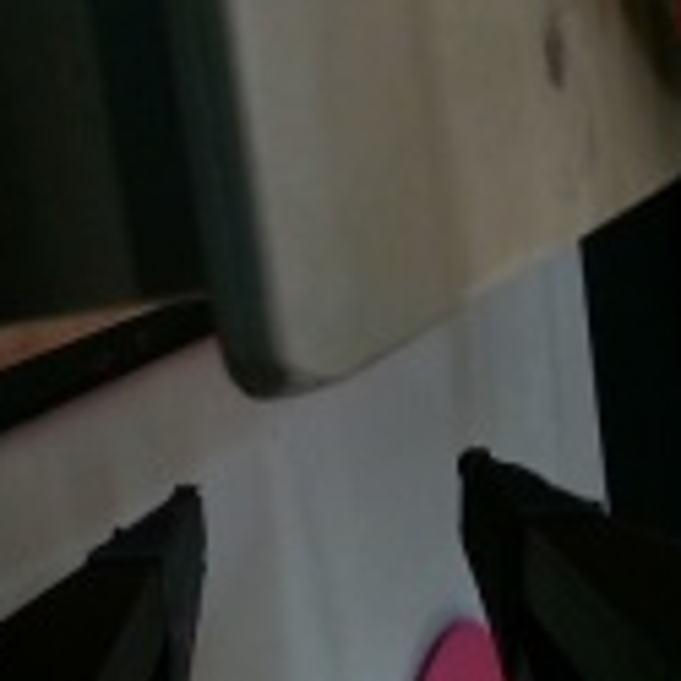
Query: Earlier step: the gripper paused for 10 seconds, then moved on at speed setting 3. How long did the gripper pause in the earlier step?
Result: 10 seconds
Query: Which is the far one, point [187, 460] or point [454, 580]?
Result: point [454, 580]
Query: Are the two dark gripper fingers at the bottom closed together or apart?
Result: Apart
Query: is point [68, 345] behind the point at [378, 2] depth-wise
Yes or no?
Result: yes
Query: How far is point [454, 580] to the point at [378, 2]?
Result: about 21.8 cm
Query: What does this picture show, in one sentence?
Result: A blurry view past two dark gripper fingers of a pale, wood-toned board-like object with a rounded corner, above a light surface with a small patch of pink at the bottom.
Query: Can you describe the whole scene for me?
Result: It is a dim, blurry close-up with two dark gripper fingers reaching in from the bottom corners. Above them is a pale, wood-coloured slab with a rounded corner and a dark edge, over a light greyish surface. A bit of something bright pink shows at the bottom, and there are very dark areas at the left and right.
